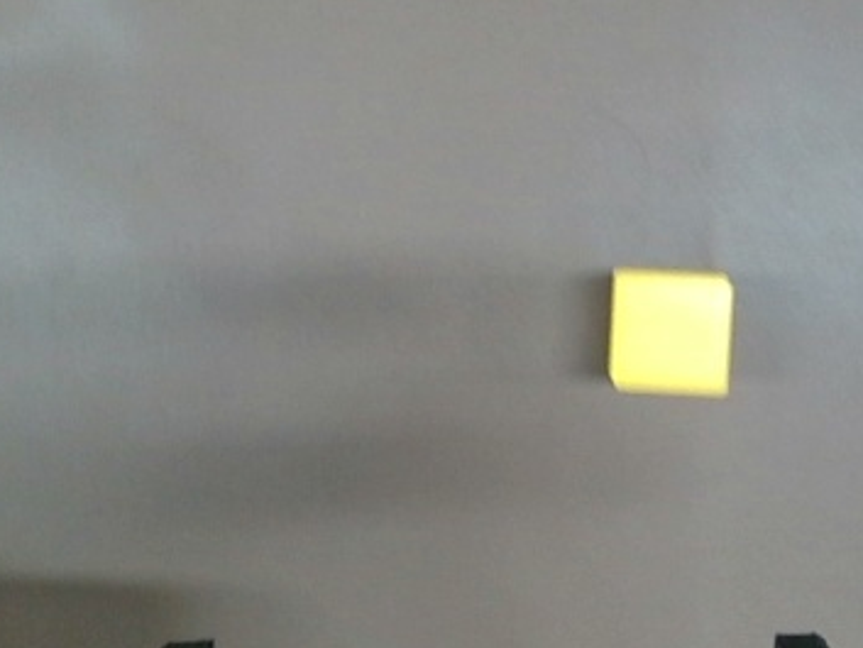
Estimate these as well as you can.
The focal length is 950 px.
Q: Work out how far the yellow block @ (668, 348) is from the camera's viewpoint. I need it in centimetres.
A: About 40.3 centimetres
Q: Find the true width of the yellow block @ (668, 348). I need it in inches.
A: About 2.0 inches
